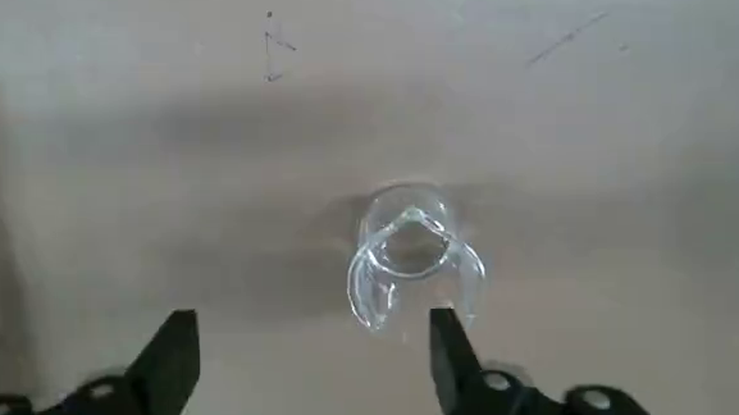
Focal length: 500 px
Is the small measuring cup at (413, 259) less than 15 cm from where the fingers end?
Yep
